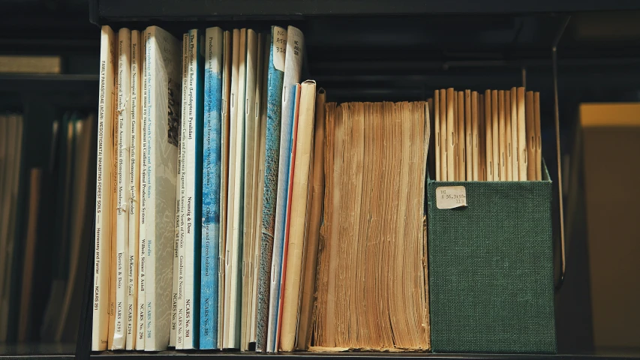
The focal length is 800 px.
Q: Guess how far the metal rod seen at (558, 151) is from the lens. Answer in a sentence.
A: The z-distance from the camera to the metal rod seen at (558, 151) is 75.8 centimeters.
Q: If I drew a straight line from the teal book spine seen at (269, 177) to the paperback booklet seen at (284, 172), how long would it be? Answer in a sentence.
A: Taking depth into account, the teal book spine seen at (269, 177) and the paperback booklet seen at (284, 172) are 1.3 centimeters apart.
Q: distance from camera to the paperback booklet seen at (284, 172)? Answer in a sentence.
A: The camera's distance to the paperback booklet seen at (284, 172) comes out to 67.6 centimeters.
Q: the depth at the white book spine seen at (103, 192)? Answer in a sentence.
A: The white book spine seen at (103, 192) is at a depth of 67.9 centimeters.
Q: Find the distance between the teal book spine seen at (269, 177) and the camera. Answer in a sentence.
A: Along the camera's viewing axis, the teal book spine seen at (269, 177) is 67.6 centimeters out.
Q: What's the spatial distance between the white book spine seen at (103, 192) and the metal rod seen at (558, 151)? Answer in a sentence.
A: The straight-line distance between the white book spine seen at (103, 192) and the metal rod seen at (558, 151) is 41.9 centimeters.
